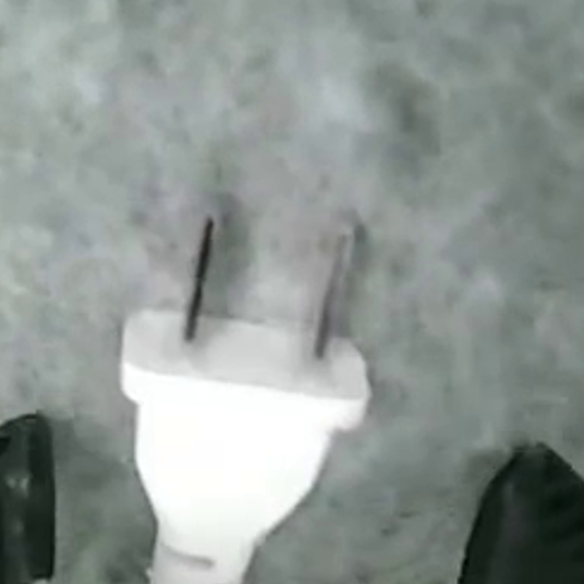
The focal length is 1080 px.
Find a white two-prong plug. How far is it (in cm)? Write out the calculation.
Position in the image: (242, 403)
Opposite edges: (138, 443), (359, 420)
Span in pixels = sqrt((359 - 138)**2 + (443 - 420)**2) = 222 px
Physical span ~ 2.4 cm
Depth = focal length * physical span / span in pixels = 1080 * 2.4 / 222 = 11.7 cm
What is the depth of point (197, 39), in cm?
10.4
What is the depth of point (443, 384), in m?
0.122
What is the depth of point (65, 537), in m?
0.133
